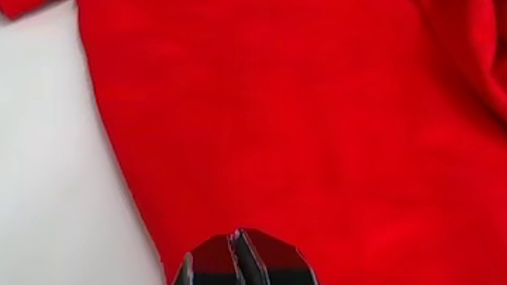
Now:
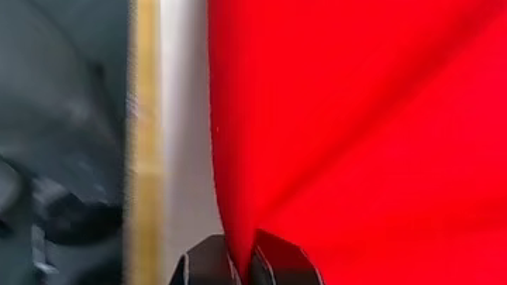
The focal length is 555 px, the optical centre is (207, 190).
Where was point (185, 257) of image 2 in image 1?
on the gripper
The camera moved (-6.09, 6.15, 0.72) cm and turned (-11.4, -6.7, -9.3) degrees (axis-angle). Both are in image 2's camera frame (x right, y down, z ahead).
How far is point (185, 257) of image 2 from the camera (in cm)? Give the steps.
Same point in image 1: it moves with the camera, so can't triangulate
Depth ≈ 8.2 cm
